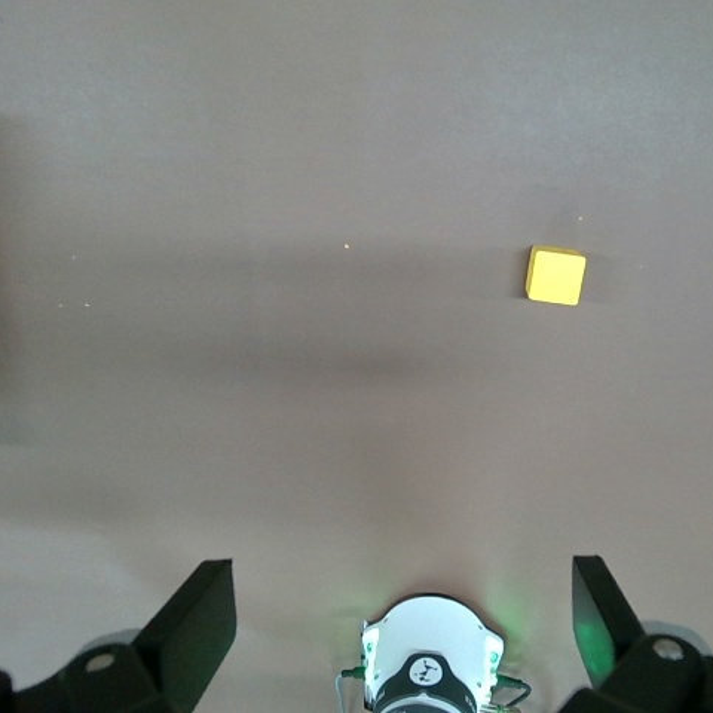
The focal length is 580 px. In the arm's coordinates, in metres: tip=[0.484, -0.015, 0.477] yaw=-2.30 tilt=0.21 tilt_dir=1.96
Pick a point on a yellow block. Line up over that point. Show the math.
Yellow block: at (554, 271)
Spot straight below the gripper: (468, 282)
Offset right in the image ≈ 0.086 m
Offset up in the image ≈ 0.019 m
Image right, in the arm's axes = (cos(yaw), sin(yaw)) = (cos(-2.30), sin(-2.30)) = (-0.666, -0.746)
Image up, in the arm's axes = (-sin(yaw), cos(yaw)) = (0.746, -0.666)
Move = offset right × image right + offset up × image up = 0.086 × (-0.666, -0.746) + 0.019 × (0.746, -0.666) = (-0.043, -0.077) m
New position = tip + move = (0.484, -0.015) + (-0.043, -0.077) = (0.441, -0.092) m
Length of the move = √((-0.043)² + (-0.077)²) = 0.088 m
Lined up already (within 0.02 m)? 0.088 ≥ 0.02, so no
